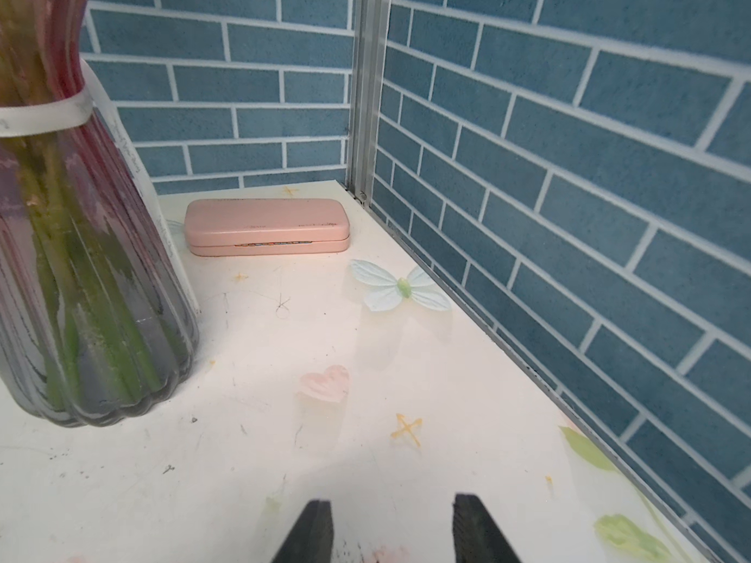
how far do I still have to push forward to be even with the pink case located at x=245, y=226 Approx. 30.7 centimeters.
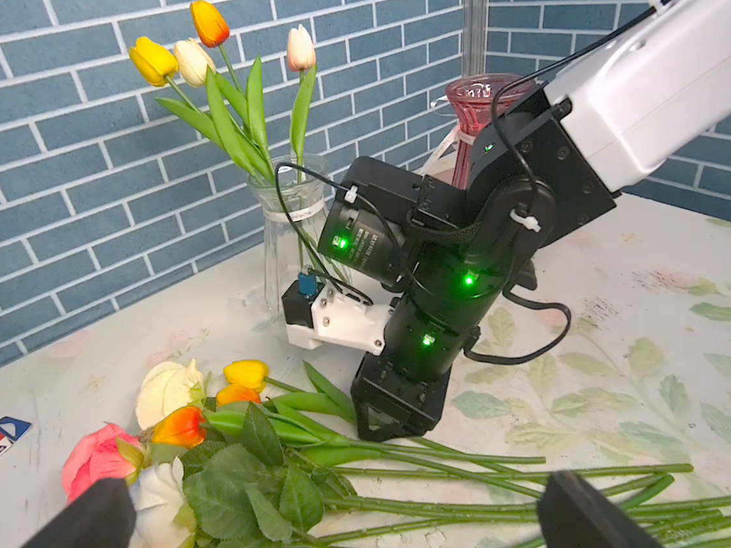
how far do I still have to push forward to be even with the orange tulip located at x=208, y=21 Approx. 41.9 centimeters.
